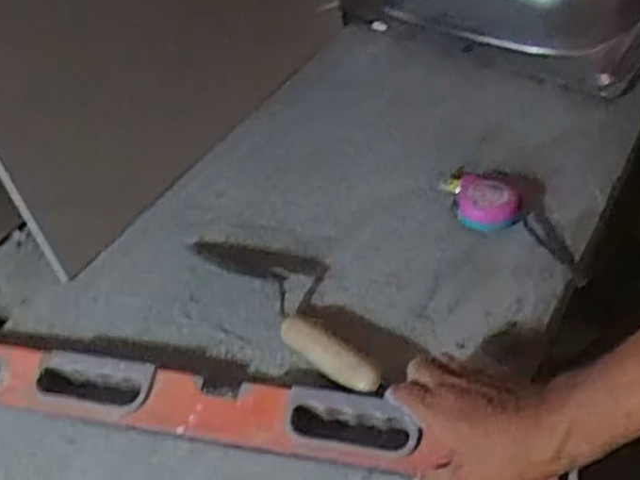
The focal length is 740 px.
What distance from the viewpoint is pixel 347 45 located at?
1061mm

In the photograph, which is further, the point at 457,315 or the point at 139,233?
the point at 139,233

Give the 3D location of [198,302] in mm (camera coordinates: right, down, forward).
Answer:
(-126, 64, 766)

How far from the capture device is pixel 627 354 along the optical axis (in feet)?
1.63

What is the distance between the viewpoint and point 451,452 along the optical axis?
1.825ft

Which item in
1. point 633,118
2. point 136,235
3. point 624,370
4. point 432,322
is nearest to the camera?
point 624,370

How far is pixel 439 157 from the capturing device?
94.2 centimetres

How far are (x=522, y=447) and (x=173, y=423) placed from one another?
298 mm

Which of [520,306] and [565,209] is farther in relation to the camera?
[565,209]

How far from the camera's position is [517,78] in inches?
41.83

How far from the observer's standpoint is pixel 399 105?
1000mm

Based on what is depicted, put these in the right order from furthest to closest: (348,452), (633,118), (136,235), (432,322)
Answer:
1. (633,118)
2. (136,235)
3. (432,322)
4. (348,452)

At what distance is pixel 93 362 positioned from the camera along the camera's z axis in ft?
2.22

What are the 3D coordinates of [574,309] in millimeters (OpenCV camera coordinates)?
(263, 72, 770)

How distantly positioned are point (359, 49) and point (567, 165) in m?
0.34

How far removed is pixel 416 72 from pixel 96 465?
25.93 inches

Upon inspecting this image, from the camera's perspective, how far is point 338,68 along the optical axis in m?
1.06

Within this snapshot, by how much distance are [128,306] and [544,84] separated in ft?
2.17

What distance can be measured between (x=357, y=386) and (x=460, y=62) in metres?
0.57

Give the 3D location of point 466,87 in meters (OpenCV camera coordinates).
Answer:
(0.205, -0.214, 1.032)

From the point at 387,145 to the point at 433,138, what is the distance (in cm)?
6.4

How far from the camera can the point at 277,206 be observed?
86.3cm
